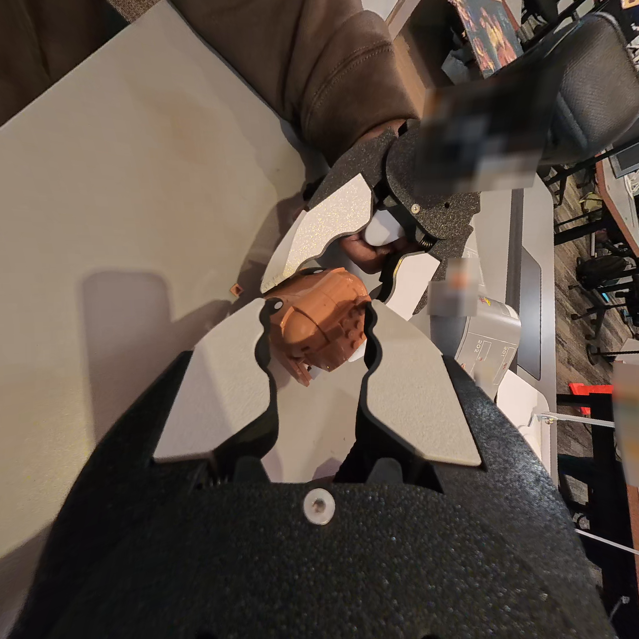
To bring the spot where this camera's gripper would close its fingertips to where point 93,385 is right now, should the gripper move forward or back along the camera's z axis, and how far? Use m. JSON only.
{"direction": "forward", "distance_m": 0.018}

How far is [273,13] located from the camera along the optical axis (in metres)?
0.213

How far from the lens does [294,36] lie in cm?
22.0

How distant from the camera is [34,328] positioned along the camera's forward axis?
6.06 inches

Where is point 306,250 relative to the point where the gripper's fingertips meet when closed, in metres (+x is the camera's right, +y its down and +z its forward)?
(-0.008, -0.033, 0.017)

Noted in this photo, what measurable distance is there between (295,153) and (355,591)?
0.318 metres

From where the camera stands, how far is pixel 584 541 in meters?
1.249

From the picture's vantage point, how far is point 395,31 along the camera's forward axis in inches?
15.20

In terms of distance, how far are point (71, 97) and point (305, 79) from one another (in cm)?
17.1

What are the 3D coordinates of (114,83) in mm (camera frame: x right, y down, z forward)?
(-151, -174, 198)

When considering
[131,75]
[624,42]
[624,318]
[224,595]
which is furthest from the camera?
[624,318]

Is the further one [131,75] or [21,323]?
[131,75]

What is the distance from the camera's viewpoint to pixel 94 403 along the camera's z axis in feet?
0.530

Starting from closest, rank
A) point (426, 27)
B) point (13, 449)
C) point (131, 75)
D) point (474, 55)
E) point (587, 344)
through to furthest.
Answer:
point (13, 449)
point (131, 75)
point (474, 55)
point (426, 27)
point (587, 344)

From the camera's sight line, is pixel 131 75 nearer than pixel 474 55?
Yes

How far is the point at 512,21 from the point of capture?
1174 mm

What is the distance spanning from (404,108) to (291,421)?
27.3cm

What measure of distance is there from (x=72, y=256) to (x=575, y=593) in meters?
0.248

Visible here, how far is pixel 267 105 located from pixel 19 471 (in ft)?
1.108

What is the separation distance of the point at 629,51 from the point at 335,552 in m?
0.165

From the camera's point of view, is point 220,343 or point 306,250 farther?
point 306,250

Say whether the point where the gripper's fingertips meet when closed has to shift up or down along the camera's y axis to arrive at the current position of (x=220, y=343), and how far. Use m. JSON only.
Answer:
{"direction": "down", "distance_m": 0.017}

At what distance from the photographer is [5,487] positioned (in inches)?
5.42

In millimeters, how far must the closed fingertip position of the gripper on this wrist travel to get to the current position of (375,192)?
89

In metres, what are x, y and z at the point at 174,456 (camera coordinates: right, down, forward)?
(-0.033, 0.031, 0.061)

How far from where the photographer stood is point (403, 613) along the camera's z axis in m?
0.039

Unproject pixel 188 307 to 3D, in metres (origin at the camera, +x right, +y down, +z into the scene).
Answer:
(-0.097, -0.009, 0.198)
